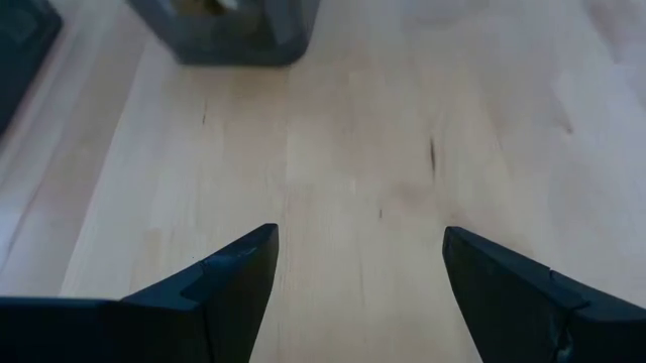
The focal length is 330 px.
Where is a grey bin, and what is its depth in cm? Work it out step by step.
Location: (256, 34)
Endpoints: (154, 33), (311, 33)
Apparent size = 311 - 154 = 157 px
Actual size ≈ 12.3 cm
Distance from the camera = focal length · actual size / apparent size = 330 · 12.3 / 157 = 25.9 cm
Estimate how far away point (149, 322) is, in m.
0.044
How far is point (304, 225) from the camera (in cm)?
19.9
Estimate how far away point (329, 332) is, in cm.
17.0
